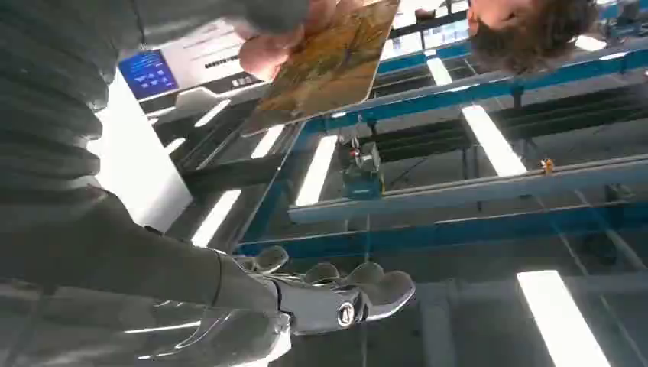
Q1. Quick one: depth of the point at 346,213?
Options: 3.8 m | 2.6 m
A1. 2.6 m

Q2. How big is the depth gap between the point at 367,209 and the point at 499,183?
Options: 0.1 m | 0.7 m | 0.4 m | 0.2 m
A2. 0.4 m

Q3. what is distance of the point at 421,202 to the camera
Options: 1.1 m | 2.5 m
A3. 2.5 m

Q4. What distance separates the point at 568,180 from the camera?
Options: 1.2 m | 2.0 m | 0.8 m
A4. 2.0 m

Q5. How far does the point at 421,202 sit from the point at 346,213?
Options: 1.2 m | 0.3 m | 2.4 m | 0.6 m
A5. 0.6 m

